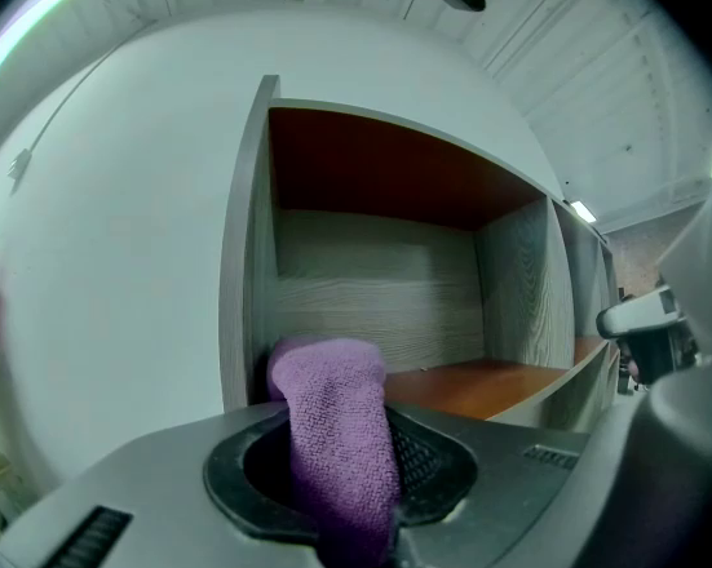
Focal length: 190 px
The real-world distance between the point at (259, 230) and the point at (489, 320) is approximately 0.323 metres.
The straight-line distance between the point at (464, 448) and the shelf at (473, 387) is 0.141 metres.
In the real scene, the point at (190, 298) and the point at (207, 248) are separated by 0.064 metres, point to point.
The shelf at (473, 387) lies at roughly 0.157 metres from the camera.
